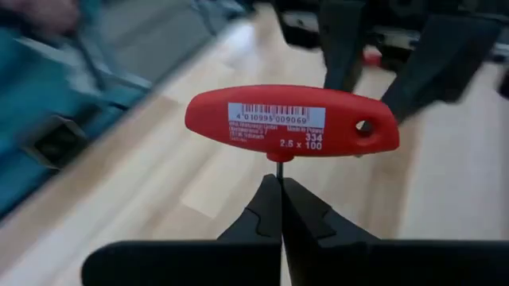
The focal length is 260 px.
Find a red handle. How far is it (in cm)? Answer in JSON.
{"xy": [287, 121], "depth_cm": 8.7}
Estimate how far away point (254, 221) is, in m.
0.07
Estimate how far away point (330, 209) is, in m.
0.07
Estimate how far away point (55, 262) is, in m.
0.21
